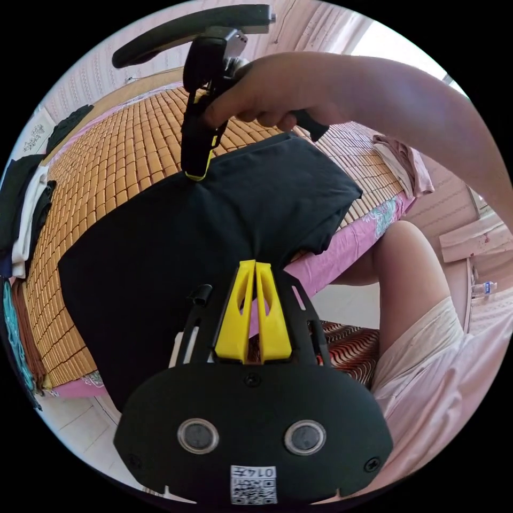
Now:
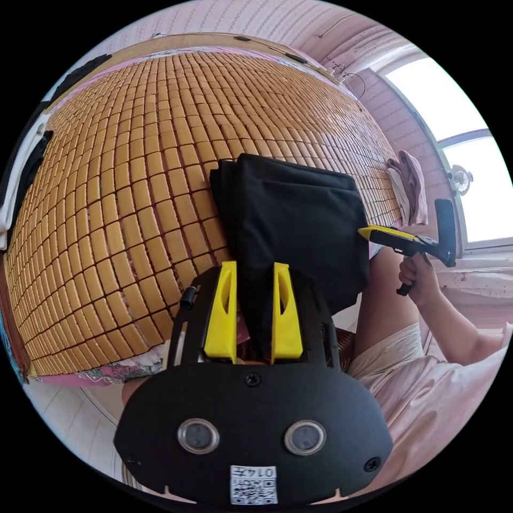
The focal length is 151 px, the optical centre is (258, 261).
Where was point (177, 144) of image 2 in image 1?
[149, 174]
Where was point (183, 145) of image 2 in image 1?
[154, 174]
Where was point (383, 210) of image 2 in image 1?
[378, 185]
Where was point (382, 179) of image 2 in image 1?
[370, 156]
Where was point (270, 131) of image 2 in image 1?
[230, 140]
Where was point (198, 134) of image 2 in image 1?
[165, 162]
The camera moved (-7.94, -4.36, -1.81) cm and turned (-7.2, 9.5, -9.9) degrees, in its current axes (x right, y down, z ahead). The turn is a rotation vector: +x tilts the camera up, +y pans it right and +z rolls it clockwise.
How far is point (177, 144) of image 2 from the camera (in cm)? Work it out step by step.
Match in image 1: (149, 174)
Lens distortion: too large to triangulate
Depth: about 17.8 cm
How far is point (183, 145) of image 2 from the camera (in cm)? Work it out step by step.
Match in image 1: (154, 174)
Lens distortion: too large to triangulate
Depth: about 18.2 cm
